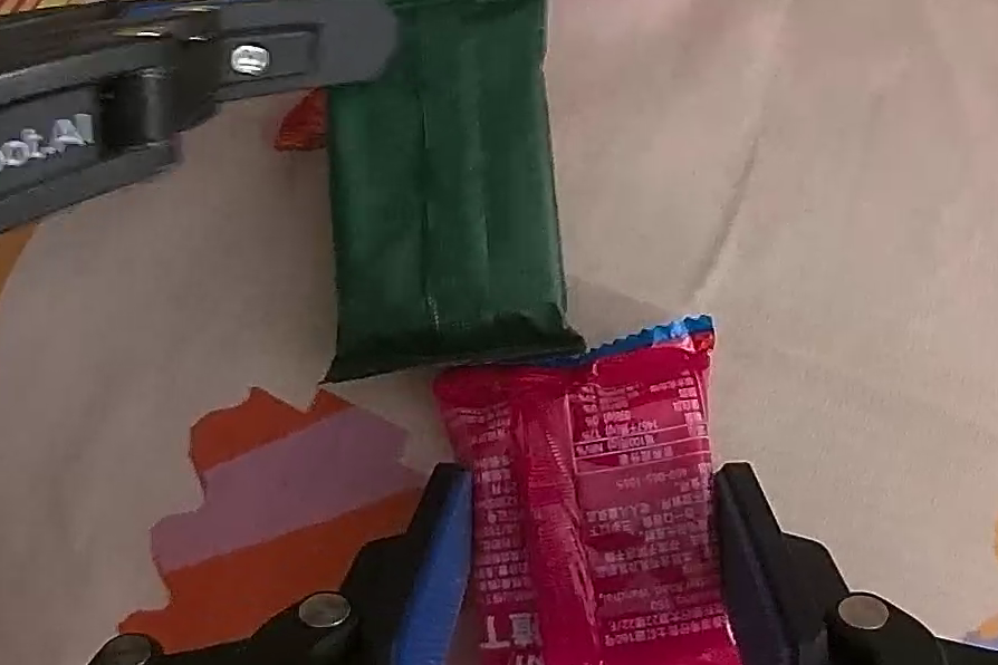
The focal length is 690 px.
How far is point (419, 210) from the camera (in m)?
0.130
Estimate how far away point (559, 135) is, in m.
0.156
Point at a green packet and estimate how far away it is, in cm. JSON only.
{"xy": [442, 189], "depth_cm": 12.9}
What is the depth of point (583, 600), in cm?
10.5
